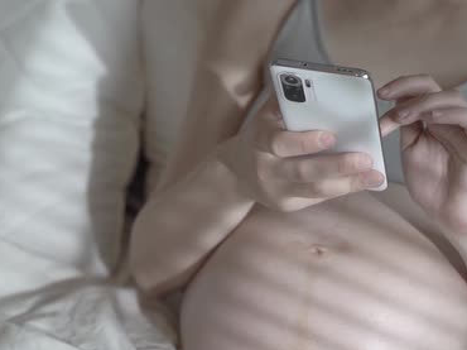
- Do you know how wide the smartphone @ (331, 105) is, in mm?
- Approximately 65 millimetres
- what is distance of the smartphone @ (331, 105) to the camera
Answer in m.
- Approximately 1.042 metres
